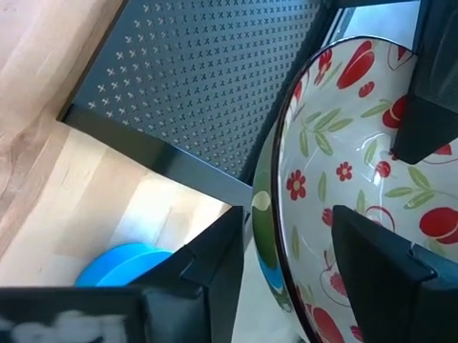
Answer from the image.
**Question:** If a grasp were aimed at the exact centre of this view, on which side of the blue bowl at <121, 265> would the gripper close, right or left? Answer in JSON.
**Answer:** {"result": "right"}

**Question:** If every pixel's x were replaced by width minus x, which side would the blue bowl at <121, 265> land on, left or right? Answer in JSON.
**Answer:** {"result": "right"}

